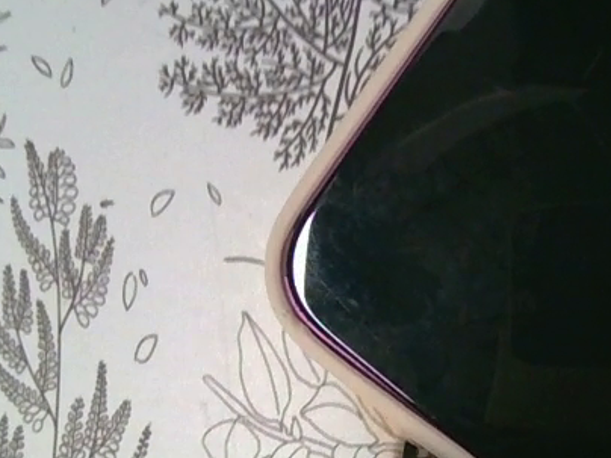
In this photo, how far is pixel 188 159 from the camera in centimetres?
11.3

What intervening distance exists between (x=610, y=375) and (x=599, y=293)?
10 mm

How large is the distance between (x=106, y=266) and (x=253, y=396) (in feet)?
0.113

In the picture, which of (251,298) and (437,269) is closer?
(437,269)

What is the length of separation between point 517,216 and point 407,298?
1.8 cm

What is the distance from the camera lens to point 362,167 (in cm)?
9.0

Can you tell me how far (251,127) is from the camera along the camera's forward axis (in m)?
0.109

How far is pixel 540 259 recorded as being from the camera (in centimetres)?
8.0

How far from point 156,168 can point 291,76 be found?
0.092 feet

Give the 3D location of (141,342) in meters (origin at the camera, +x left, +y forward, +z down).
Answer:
(0.027, 0.114, 0.019)

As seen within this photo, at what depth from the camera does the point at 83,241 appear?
4.69 inches

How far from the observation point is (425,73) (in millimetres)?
88

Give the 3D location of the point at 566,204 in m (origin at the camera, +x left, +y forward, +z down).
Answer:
(-0.033, 0.080, -0.003)

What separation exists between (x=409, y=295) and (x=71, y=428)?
0.068 meters

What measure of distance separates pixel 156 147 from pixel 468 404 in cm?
6.7

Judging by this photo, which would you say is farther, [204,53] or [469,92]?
[204,53]

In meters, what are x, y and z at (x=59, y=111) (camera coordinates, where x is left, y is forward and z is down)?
(0.043, 0.123, -0.021)

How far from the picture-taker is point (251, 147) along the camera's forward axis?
0.109 meters

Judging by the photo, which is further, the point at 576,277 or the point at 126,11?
the point at 126,11

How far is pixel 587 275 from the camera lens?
0.078m

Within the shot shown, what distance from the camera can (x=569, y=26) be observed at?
0.081m
